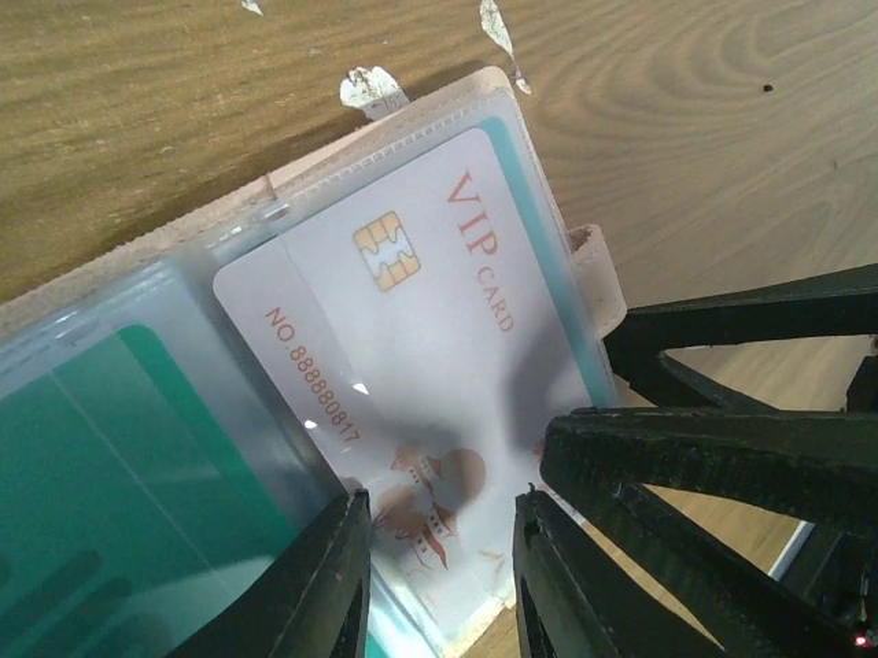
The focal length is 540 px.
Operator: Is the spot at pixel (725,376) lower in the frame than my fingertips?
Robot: No.
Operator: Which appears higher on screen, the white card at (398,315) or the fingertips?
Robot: The white card at (398,315).
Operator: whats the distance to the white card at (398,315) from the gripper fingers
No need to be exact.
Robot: ~4 cm.
